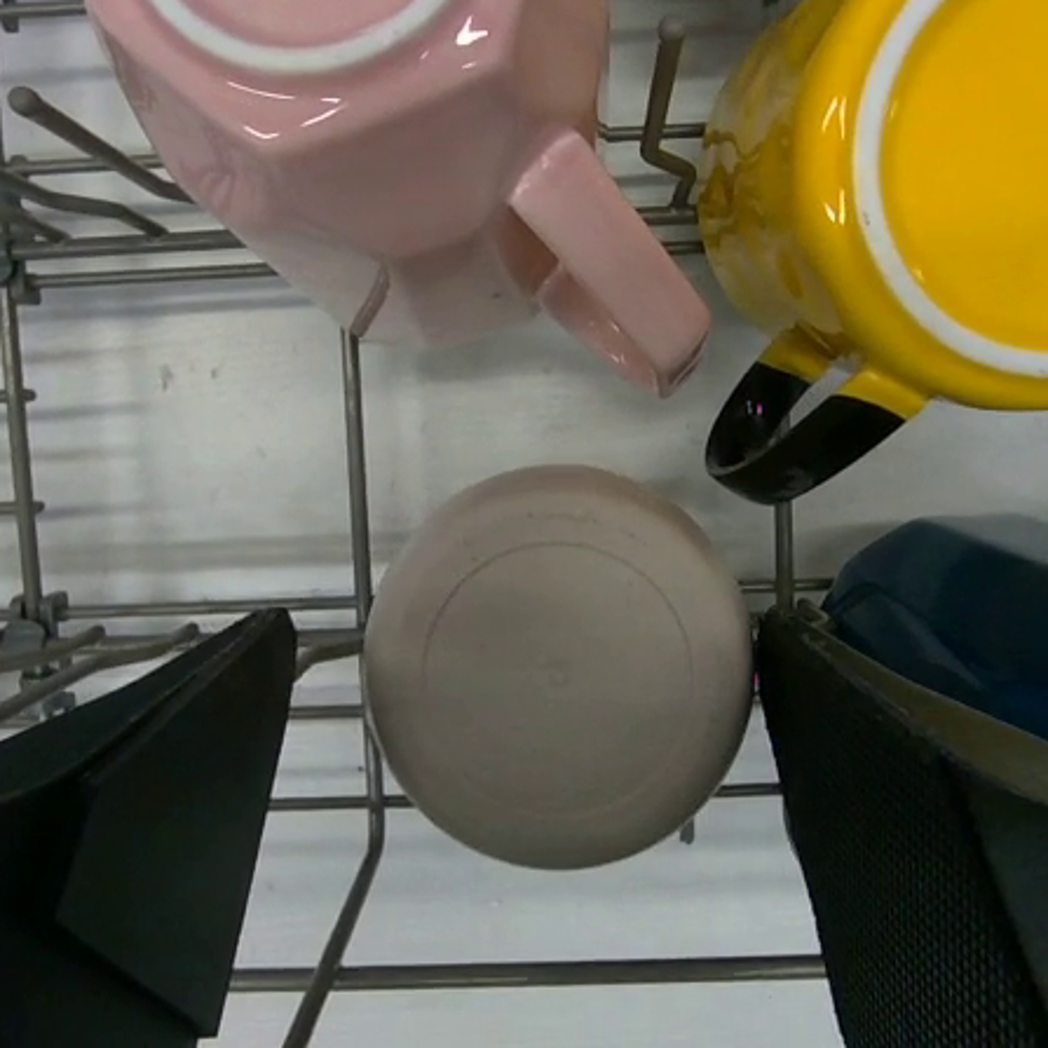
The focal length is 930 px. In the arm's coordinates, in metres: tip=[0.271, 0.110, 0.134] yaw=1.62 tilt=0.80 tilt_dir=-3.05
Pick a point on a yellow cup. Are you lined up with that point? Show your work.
Yellow cup: at (981, 193)
Spot straight below the gripper: (518, 610)
Error right in the picture ≈ 0.071 m
Error up in the picture ≈ 0.066 m
Picture right, in the arm's axes = (cos(yaw), sin(yaw)) = (cos(1.62), sin(1.62)) = (-0.049, 0.999)
Picture up, in the arm's axes = (-sin(yaw), cos(yaw)) = (-0.999, -0.049)
Move = error right × picture right + error up × picture up = 0.071 × (-0.049, 0.999) + 0.066 × (-0.999, -0.049) = (-0.069, 0.068) m
New position = tip + move = (0.271, 0.110) + (-0.069, 0.068) = (0.202, 0.178) m
Distance to move = √((-0.069)² + 0.068²) = 0.097 m
Lined up (within 0.02 m)? 0.097 ≥ 0.02, so no
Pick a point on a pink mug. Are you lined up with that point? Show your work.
Pink mug: at (364, 92)
Spot straight below the gripper: (518, 610)
Error right in the picture ≈ -0.017 m
Error up in the picture ≈ 0.072 m
Picture right, in the arm's axes = (cos(yaw), sin(yaw)) = (cos(1.62), sin(1.62)) = (-0.049, 0.999)
Picture up, in the arm's axes = (-sin(yaw), cos(yaw)) = (-0.999, -0.049)
Move = error right × picture right + error up × picture up = -0.017 × (-0.049, 0.999) + 0.072 × (-0.999, -0.049) = (-0.071, -0.021) m
New position = tip + move = (0.271, 0.110) + (-0.071, -0.021) = (0.200, 0.089) m
Distance to move = √((-0.071)² + (-0.021)²) = 0.074 m
Lined up (within 0.02 m)? 0.074 ≥ 0.02, so no
